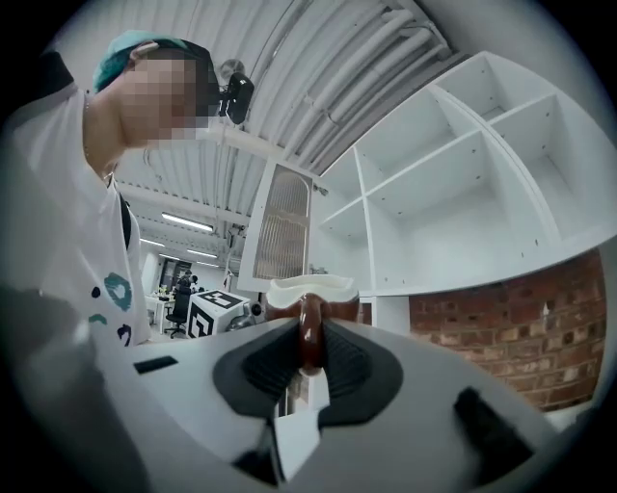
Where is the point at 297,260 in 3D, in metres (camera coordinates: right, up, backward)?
(-0.053, -0.065, -0.580)

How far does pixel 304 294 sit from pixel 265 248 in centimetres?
44.3

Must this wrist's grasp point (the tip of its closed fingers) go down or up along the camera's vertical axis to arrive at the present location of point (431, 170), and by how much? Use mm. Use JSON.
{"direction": "up", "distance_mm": 262}

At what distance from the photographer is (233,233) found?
11.119ft

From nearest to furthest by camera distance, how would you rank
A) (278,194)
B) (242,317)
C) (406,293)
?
(242,317) < (406,293) < (278,194)

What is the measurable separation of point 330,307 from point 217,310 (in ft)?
0.45

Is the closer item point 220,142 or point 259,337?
point 259,337

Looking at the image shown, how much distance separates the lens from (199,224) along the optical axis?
9.201 feet

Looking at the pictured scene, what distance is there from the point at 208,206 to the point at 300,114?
264.4cm

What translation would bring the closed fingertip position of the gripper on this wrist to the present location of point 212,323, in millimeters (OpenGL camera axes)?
(-105, -37, -29)

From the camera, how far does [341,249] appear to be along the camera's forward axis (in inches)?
28.21

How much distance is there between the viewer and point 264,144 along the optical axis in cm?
143.8

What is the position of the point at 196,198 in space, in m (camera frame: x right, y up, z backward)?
(-2.404, 0.963, -2.520)

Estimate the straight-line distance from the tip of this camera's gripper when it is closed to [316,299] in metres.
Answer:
0.02

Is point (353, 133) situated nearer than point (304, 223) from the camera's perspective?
No

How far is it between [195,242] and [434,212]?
17.473 ft

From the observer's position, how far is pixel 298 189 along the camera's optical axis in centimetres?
69.6

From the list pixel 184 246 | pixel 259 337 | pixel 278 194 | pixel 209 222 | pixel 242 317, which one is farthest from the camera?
pixel 184 246

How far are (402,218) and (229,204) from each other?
3110mm

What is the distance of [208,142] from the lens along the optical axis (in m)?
1.43

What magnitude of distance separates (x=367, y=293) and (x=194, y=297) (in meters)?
0.38

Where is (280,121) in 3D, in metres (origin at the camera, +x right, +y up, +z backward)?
(-0.329, 1.332, -1.280)

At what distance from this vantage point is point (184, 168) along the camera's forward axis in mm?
1757

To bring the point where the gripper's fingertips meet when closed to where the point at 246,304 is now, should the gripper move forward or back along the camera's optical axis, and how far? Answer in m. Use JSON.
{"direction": "forward", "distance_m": 0.086}

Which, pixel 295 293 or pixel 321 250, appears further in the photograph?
pixel 321 250

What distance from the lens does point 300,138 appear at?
1.11 metres

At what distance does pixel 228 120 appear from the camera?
1214 mm
